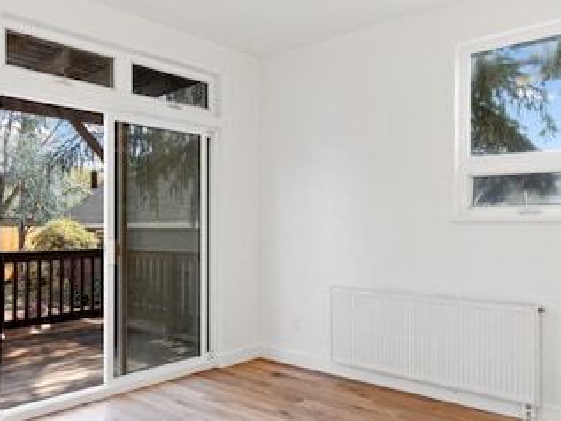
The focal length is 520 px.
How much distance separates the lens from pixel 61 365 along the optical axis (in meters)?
4.48

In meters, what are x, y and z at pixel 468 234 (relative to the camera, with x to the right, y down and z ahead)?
(1.30, 0.17, 3.71)

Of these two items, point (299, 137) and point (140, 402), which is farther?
point (299, 137)

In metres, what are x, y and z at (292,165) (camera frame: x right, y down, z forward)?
(0.10, -0.40, 4.74)

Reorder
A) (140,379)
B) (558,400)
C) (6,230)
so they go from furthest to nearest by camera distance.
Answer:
(6,230) > (140,379) > (558,400)

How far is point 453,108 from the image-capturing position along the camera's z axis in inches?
150

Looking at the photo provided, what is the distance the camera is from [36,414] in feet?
10.8

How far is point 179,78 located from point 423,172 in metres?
2.12

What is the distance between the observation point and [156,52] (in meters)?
4.07

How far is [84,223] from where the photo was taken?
645 centimetres

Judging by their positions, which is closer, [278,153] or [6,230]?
[278,153]

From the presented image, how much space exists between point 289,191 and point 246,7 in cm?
162

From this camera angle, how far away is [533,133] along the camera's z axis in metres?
3.54

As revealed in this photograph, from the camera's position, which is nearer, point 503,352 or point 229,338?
point 503,352

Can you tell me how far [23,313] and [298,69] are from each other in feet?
13.4

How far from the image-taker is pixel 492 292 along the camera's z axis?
11.7 feet

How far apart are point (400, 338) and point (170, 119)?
8.14 ft

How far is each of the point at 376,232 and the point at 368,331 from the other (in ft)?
2.55

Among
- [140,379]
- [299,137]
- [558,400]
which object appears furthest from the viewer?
[299,137]

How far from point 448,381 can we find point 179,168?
2.64 m

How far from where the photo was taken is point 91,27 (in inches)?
144

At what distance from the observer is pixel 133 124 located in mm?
4001

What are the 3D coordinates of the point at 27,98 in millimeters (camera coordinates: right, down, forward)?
(-1627, -717, 3336)
